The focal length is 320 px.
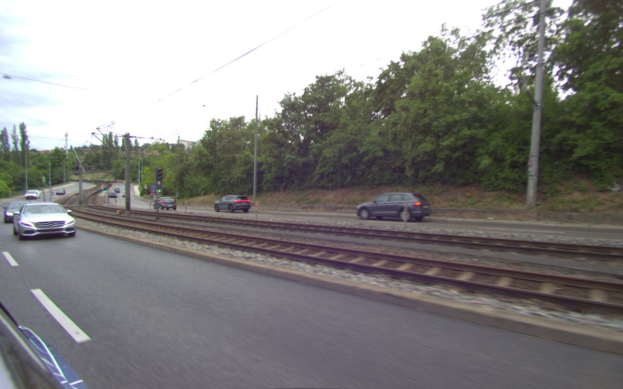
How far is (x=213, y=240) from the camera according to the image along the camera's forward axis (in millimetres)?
10759

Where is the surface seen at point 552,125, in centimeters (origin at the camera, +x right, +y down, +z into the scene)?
(1334, -360, 1755)

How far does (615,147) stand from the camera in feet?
51.1

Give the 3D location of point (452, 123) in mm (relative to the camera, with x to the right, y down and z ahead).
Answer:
(9183, -4307, 20450)

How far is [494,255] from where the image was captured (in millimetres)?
7313

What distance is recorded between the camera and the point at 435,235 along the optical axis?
11165 millimetres

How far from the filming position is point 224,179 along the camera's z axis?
44.7 m

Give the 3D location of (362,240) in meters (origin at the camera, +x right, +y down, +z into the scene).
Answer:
(1.72, 1.41, 10.03)

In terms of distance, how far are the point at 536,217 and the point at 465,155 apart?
5085 millimetres

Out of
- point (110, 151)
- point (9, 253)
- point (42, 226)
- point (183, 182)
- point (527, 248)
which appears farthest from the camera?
point (183, 182)

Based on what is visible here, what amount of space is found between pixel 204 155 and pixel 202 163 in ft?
11.4

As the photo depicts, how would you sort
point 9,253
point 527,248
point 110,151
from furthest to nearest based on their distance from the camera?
point 110,151 → point 9,253 → point 527,248

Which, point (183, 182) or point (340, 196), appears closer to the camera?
point (340, 196)

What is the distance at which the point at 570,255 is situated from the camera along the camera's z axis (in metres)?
7.38

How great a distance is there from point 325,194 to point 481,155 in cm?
1286

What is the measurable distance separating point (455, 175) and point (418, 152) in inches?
109

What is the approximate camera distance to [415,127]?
83.1 feet

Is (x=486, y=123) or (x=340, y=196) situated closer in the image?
(x=486, y=123)

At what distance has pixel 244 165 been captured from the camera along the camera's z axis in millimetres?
38345

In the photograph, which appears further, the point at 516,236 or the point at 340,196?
the point at 340,196

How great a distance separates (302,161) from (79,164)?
4228 centimetres

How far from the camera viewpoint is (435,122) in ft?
67.6

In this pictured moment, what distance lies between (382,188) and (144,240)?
17.8 metres
